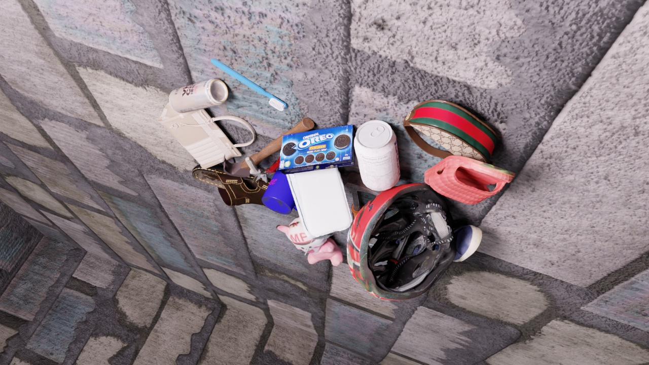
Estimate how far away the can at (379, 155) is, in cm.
88.8
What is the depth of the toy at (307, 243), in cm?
135.5
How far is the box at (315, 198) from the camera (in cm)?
95.8
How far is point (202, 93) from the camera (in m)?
0.933
